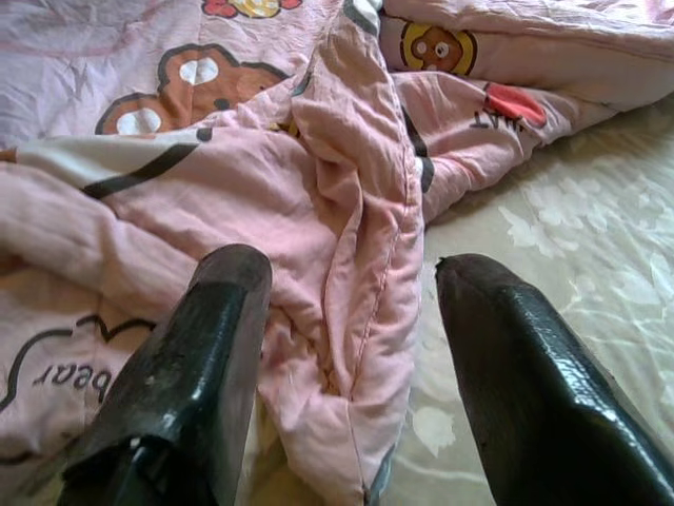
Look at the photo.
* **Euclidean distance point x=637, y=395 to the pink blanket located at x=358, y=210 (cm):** 24
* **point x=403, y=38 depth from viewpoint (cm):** 40
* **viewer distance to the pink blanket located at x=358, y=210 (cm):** 28
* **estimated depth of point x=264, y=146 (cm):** 29
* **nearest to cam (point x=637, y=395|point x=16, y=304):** point x=16, y=304
